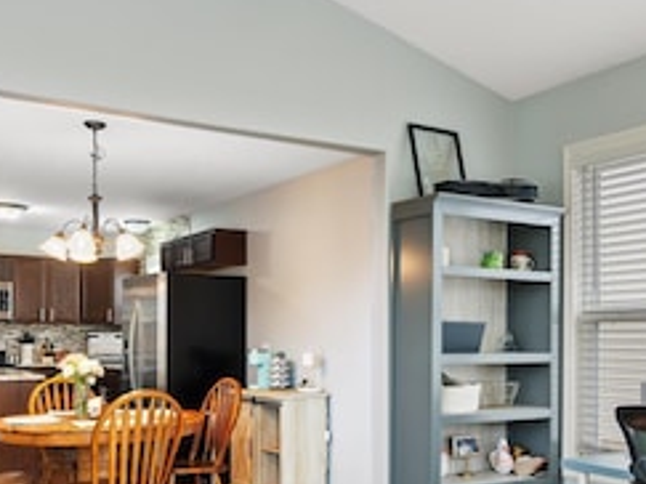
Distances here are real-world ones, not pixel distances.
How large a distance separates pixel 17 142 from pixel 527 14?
3189mm

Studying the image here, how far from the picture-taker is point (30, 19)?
9.91ft

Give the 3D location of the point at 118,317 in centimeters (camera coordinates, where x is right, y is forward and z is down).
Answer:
(-207, 818, 79)

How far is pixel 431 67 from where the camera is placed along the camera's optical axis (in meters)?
4.01

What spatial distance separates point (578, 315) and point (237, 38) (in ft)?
6.56

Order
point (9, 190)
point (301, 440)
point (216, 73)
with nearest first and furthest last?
1. point (216, 73)
2. point (301, 440)
3. point (9, 190)

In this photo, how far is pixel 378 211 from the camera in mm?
3836

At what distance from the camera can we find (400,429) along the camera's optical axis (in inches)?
144

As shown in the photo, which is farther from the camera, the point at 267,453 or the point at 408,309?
the point at 267,453

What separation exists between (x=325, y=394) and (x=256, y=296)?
4.35ft

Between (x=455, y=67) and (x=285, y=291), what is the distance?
2.64m

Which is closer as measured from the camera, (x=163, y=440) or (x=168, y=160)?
(x=163, y=440)

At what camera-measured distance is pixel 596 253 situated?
3803 mm

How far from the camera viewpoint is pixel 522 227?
161 inches

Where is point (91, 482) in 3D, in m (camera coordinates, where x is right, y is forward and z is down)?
(-1.20, 4.10, 1.26)

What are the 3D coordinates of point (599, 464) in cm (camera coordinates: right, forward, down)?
(104, 292, 84)

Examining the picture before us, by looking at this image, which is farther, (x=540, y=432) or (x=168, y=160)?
(x=168, y=160)

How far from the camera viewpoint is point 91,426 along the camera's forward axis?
432 centimetres

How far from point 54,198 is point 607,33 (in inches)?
192

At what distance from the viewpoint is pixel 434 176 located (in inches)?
155

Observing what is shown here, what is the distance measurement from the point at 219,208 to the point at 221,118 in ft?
12.7

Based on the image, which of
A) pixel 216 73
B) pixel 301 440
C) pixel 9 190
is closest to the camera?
pixel 216 73

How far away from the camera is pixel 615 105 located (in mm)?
3711
